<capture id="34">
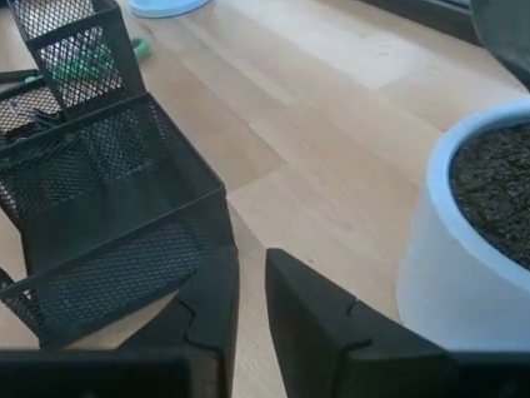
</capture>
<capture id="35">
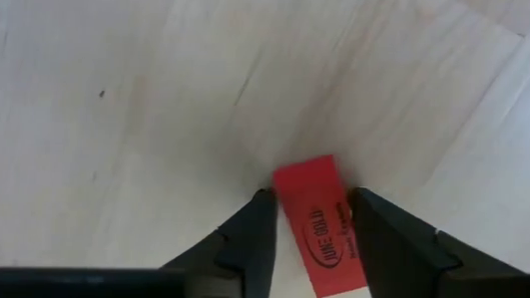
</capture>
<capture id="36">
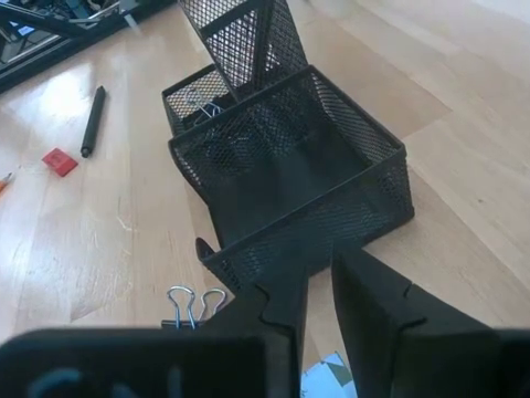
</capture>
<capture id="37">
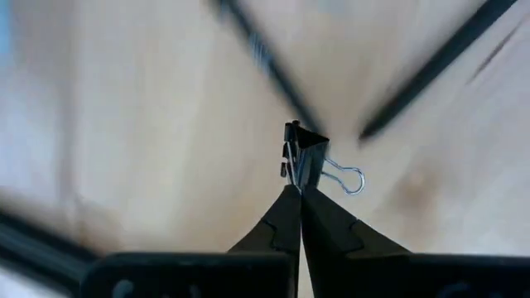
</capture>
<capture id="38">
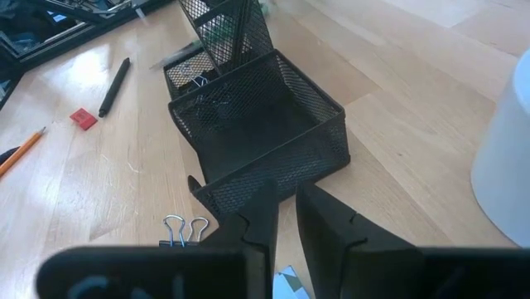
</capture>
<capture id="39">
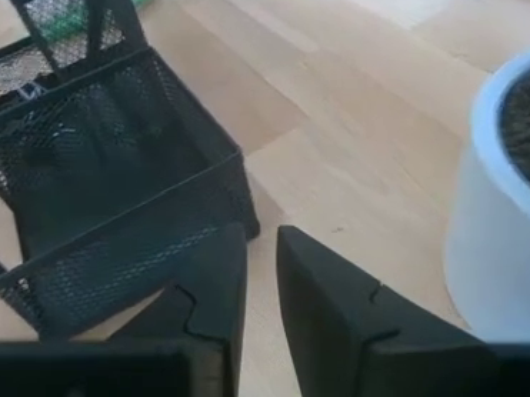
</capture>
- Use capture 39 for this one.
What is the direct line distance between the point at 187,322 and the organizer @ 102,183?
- 20.2 cm
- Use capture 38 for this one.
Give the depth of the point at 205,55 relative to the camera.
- 31.2 cm
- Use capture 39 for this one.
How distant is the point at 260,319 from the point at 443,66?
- 18.4 cm
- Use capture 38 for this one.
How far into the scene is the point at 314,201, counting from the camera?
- 8.5 cm
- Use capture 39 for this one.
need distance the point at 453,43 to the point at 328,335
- 26.1 cm
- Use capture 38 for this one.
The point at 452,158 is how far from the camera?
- 17.5 cm
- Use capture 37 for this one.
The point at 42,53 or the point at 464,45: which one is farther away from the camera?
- the point at 42,53
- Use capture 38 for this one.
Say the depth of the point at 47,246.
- 23.7 cm
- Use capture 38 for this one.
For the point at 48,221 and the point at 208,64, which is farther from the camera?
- the point at 208,64
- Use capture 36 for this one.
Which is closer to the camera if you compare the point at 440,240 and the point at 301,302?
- the point at 301,302
